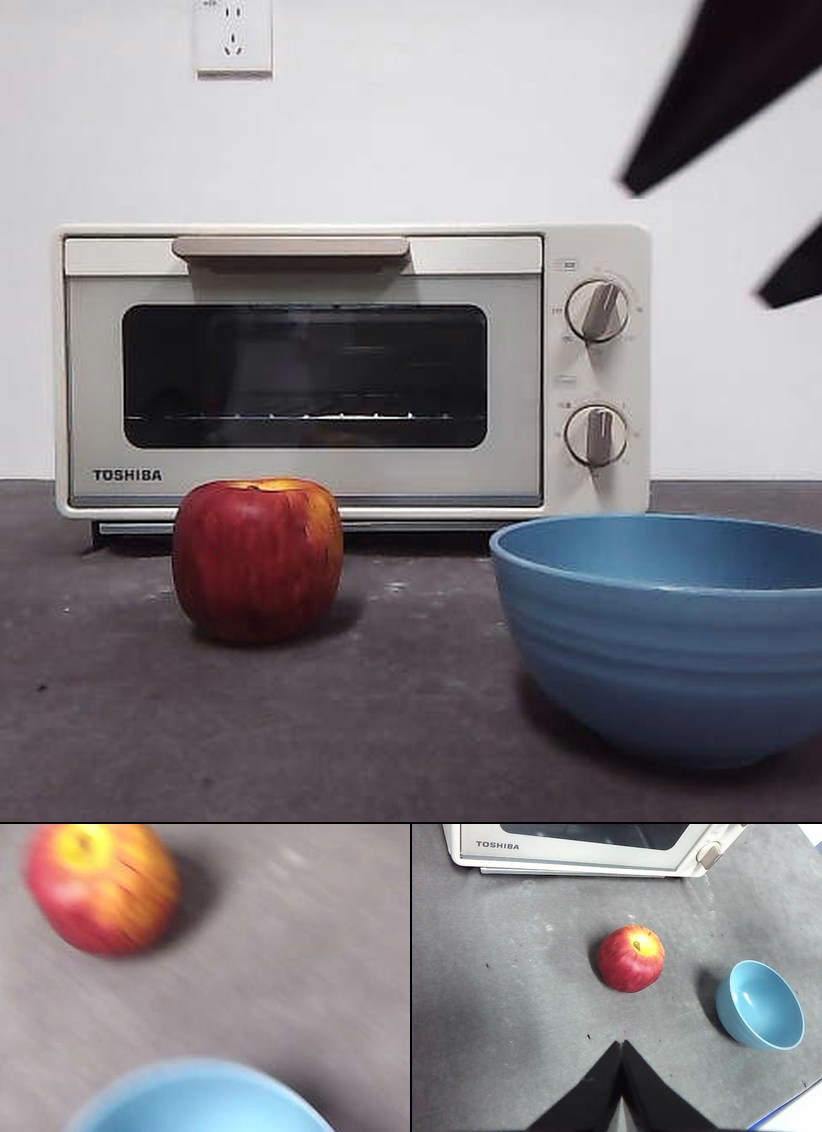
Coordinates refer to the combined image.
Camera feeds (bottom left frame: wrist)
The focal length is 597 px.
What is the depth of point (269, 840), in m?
0.337
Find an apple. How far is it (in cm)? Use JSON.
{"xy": [102, 877], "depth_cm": 28.6}
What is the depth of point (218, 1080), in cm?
23.6
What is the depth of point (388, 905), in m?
0.300
